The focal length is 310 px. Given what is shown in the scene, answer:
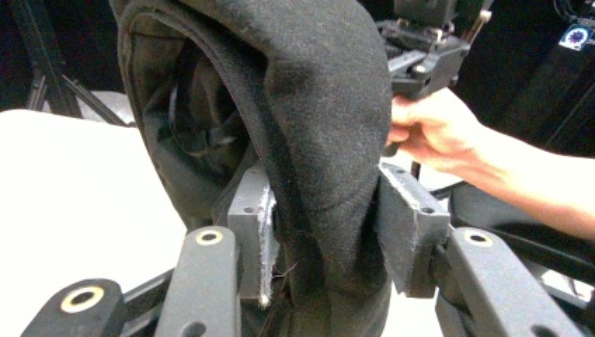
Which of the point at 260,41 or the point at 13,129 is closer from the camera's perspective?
the point at 260,41

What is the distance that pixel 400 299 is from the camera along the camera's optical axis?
0.32 m

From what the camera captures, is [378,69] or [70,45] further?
[70,45]

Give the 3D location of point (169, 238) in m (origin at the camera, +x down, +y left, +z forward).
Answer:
(0.076, 0.142, 0.334)

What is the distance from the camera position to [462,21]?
0.742 ft

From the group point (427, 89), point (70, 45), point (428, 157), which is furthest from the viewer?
point (70, 45)

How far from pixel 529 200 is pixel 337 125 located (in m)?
0.31

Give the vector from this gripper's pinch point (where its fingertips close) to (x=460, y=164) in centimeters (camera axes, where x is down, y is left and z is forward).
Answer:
(-1.1, -13.9, 16.3)

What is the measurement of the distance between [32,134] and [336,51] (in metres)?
0.52

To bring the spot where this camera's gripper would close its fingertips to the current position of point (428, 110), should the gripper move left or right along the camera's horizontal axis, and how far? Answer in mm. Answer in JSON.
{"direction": "right", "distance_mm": 89}

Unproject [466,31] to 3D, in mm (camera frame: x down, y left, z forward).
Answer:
(-104, -128, 229)

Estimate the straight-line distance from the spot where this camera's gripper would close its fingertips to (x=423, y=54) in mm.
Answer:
149

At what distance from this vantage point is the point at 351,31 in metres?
0.08

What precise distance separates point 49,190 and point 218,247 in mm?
401

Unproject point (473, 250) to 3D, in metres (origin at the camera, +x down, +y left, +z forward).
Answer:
(0.018, -0.038, 0.065)

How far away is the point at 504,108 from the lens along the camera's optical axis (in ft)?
4.97

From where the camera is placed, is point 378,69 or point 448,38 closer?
point 378,69

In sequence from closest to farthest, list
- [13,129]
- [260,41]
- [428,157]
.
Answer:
[260,41] < [428,157] < [13,129]

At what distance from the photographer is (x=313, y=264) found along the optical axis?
0.300 feet

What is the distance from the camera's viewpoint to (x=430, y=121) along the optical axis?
238mm

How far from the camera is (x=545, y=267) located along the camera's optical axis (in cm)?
37.8

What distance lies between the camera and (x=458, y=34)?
0.755 feet

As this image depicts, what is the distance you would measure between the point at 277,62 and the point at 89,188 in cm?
39.2

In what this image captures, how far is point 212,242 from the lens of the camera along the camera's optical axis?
68 mm

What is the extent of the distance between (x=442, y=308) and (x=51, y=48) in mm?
1468

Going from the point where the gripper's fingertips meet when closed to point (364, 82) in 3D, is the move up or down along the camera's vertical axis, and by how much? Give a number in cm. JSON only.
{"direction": "up", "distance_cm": 3.2}

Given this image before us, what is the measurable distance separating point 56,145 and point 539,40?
1746mm
